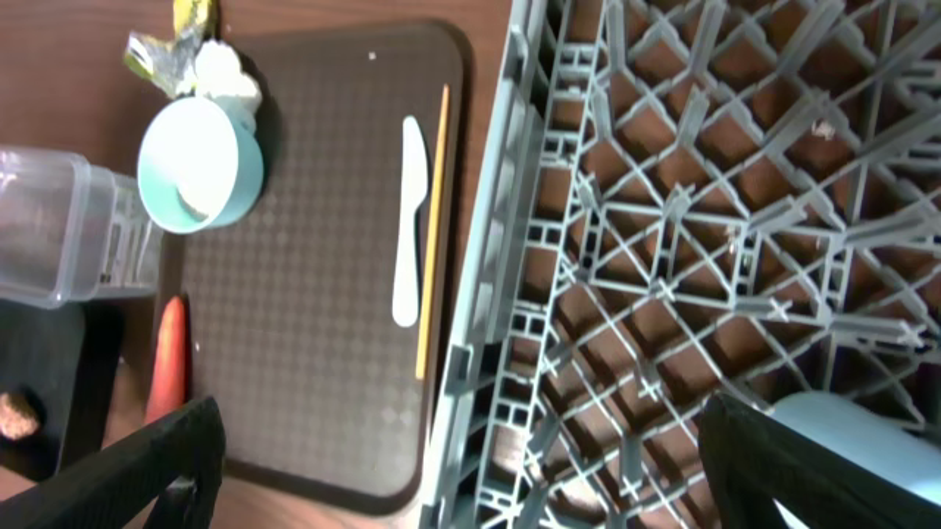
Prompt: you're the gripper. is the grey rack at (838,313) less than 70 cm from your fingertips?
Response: yes

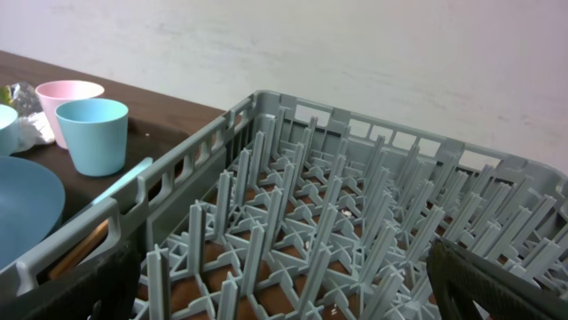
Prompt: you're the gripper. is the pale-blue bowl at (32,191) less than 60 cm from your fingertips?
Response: yes

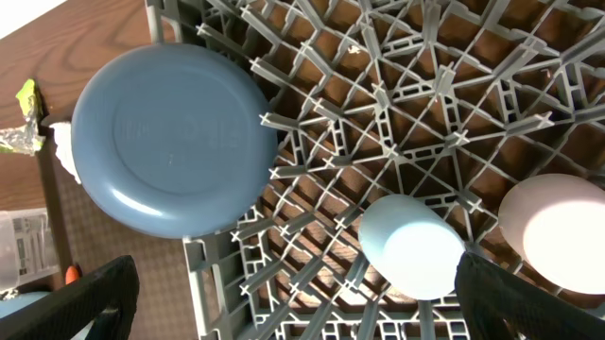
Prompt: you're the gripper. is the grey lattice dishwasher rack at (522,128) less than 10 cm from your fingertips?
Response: no

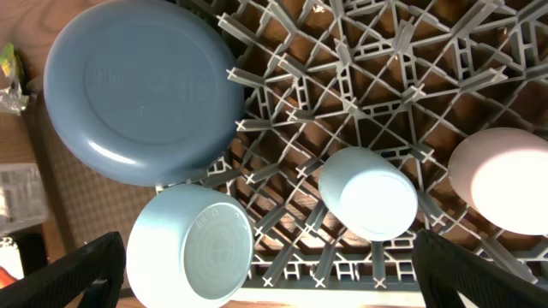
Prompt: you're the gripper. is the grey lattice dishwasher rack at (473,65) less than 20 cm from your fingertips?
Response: no

